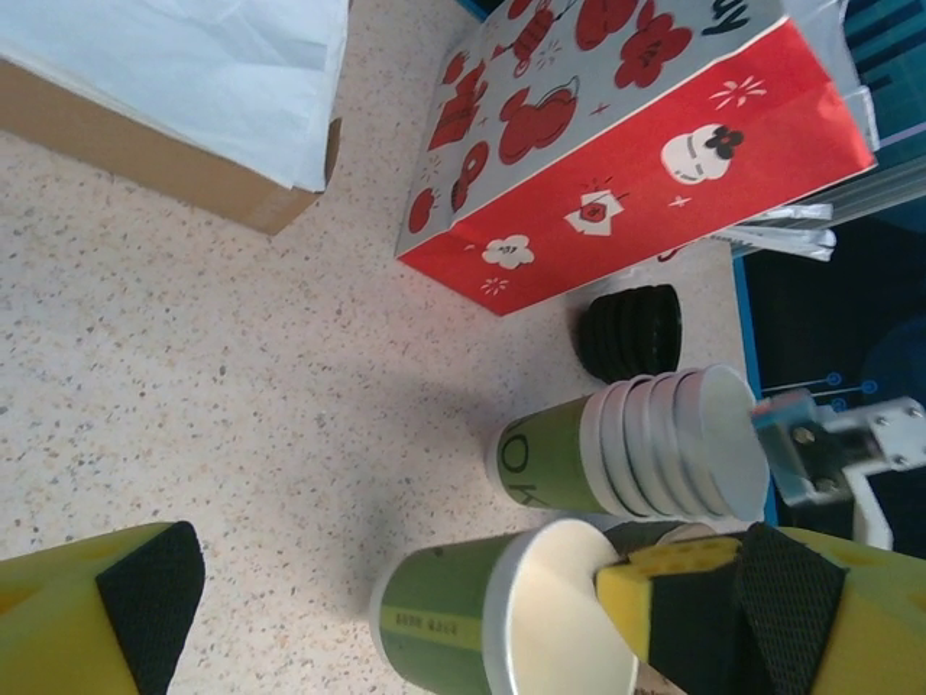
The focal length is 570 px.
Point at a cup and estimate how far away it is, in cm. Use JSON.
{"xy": [499, 616], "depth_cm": 21.1}
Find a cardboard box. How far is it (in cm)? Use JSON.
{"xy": [39, 112], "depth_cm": 24.7}
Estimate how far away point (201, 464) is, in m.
0.286
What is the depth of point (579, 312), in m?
0.547
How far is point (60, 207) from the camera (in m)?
0.270
